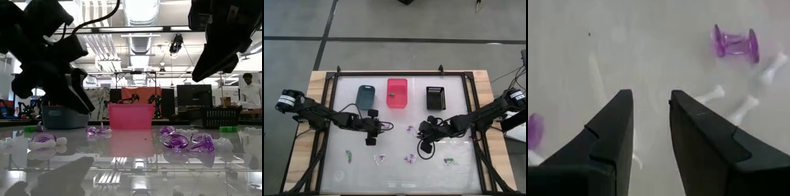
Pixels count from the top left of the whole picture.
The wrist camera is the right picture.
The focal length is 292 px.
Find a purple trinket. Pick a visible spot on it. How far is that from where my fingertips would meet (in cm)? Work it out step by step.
Where the fingertips would meet: at (658, 107), depth ≈ 10.9 cm
Purple trinket: at (733, 40), depth ≈ 20.6 cm
Ahead = object depth - fingertip depth = 20.6 - 10.9 = 9.7 cm
Right of the fingertips ≈ 6.3 cm
Down from the fingertips ≈ -3.0 cm
Total distance = sqrt(ahead^2 + right^2 + down^2) = sqrt(9.7^2 + 6.3^2 + (-3.0)^2) = 11.9 cm
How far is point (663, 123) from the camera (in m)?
0.196
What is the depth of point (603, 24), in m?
0.226
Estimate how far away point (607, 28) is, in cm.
22.4
